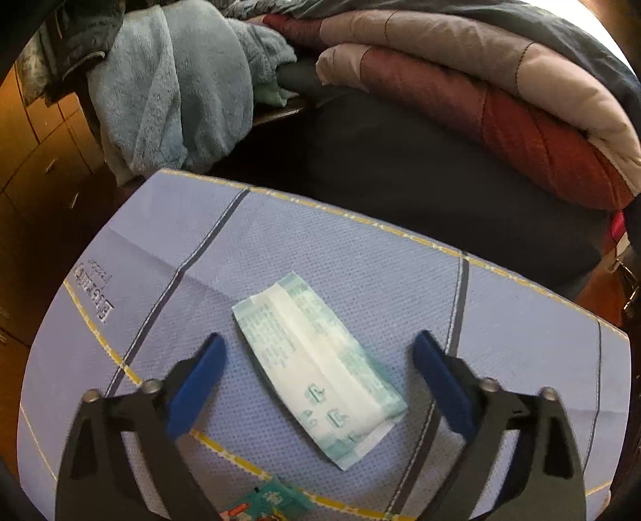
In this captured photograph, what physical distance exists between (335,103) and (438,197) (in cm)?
27.3

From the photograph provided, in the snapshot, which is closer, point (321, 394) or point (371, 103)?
point (321, 394)

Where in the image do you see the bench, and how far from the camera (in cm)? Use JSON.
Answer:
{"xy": [360, 261], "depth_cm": 14.5}

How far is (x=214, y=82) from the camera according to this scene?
282 mm

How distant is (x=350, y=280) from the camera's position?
13.9 centimetres

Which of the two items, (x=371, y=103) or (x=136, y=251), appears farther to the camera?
(x=371, y=103)

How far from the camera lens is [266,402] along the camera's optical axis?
4.03 inches

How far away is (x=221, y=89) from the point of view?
29.8 centimetres

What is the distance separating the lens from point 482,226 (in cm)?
26.3

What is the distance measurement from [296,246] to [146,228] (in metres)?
0.13

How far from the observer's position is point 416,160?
12.50 inches

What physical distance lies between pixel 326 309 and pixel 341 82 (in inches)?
16.81

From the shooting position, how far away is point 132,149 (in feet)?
0.82

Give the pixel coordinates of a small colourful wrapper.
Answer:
[272, 500]

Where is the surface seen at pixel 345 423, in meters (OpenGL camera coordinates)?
(0.010, -0.066, -0.088)

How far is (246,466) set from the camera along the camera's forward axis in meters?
0.08

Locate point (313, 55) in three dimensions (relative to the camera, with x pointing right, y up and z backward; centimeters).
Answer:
(-1.7, 45.6, -38.9)

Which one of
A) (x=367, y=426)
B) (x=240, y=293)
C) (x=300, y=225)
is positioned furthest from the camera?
(x=300, y=225)

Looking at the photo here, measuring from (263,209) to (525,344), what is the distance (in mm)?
203

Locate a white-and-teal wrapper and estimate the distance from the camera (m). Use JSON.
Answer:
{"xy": [317, 368], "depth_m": 0.100}
